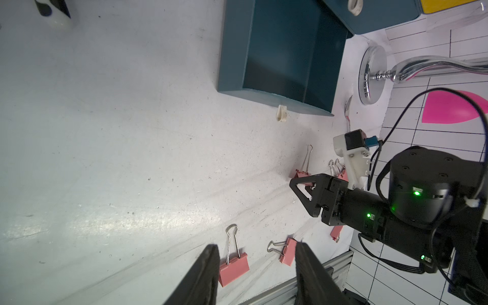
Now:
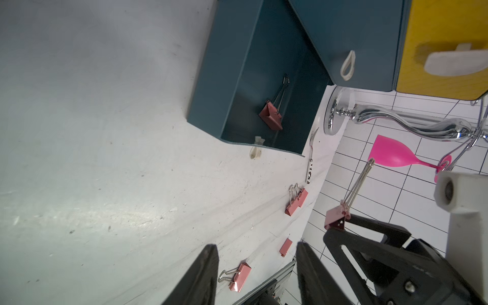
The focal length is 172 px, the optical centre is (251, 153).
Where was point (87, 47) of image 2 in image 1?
[145, 40]
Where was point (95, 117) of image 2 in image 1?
[154, 91]
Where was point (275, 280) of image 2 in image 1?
[331, 268]
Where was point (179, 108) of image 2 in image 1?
[210, 81]
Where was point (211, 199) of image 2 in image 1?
[249, 165]
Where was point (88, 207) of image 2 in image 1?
[157, 160]
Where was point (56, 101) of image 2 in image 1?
[132, 80]
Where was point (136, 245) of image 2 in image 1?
[193, 198]
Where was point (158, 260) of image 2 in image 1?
[211, 215]
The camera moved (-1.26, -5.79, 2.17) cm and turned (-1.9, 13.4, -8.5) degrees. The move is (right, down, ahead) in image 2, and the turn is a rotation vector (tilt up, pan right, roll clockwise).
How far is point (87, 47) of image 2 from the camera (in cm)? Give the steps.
Same point in image 1: (145, 40)
Lens distortion: small, but non-square pixels can throw off triangulation
Depth ≈ 11.2 cm
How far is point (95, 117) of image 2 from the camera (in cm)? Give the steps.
Same point in image 1: (154, 91)
Lens distortion: small
With the camera's turn undone = (154, 91) rotated by (1.9, -13.4, 8.5) degrees = (103, 53)
Parallax in y = 53 - 117 = -64 px
Pixels from centre = 53 - 153 = -100 px
Depth = (focal length · move down - pixels from centre · move ahead) / parallax = (172 · (-5.79) - (-100) · 2.17) / (-64) = (-995.88 - (-217)) / (-64) = -778.88 / (-64) = 12.2 cm
